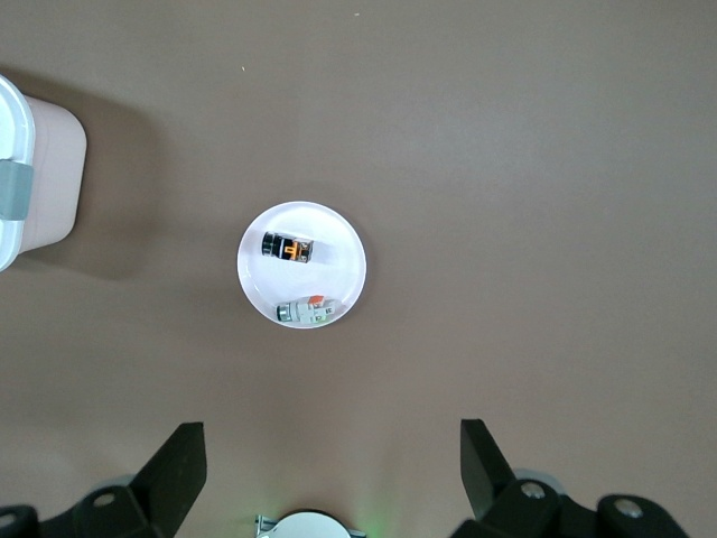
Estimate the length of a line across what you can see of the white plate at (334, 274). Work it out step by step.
Physical size ≈ 18.4 cm
Opposite edges: (238, 265), (365, 265)
Size in the image = 365 - 238 = 127 px
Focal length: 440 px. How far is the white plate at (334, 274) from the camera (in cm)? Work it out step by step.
Distance from the camera = focal length × physical size / size in the image = 440 × 18.4 / 127 = 63.7 cm
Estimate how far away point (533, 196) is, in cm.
60.0
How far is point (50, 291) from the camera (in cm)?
66.5
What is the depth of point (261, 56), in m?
0.583
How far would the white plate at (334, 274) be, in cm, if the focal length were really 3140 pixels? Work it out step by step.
Distance from the camera = focal length × physical size / size in the image = 3140 × 18.4 / 127 = 454.9 cm
